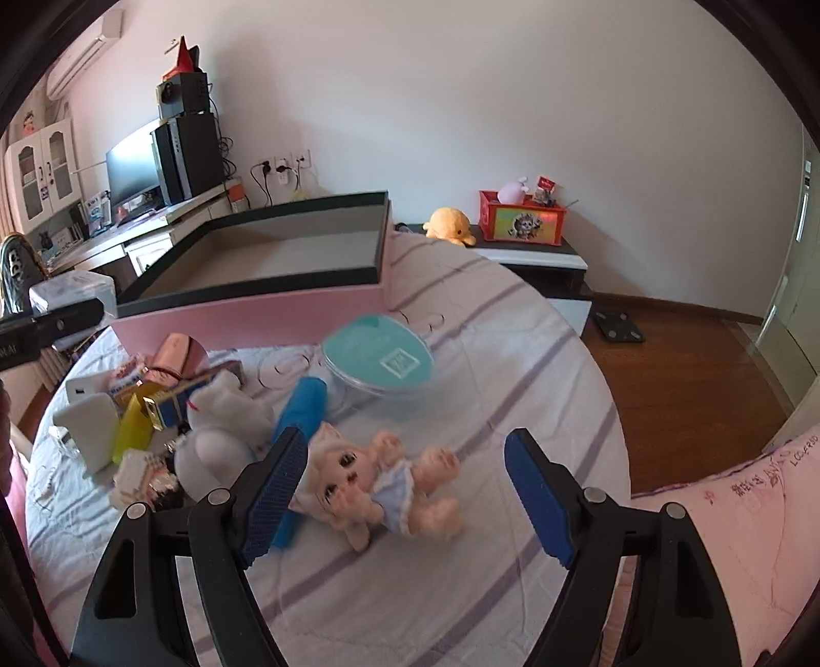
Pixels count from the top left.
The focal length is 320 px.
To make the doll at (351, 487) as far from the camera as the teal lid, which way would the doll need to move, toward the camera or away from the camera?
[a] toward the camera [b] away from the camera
b
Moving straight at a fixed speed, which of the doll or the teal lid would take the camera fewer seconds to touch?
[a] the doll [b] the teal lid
a
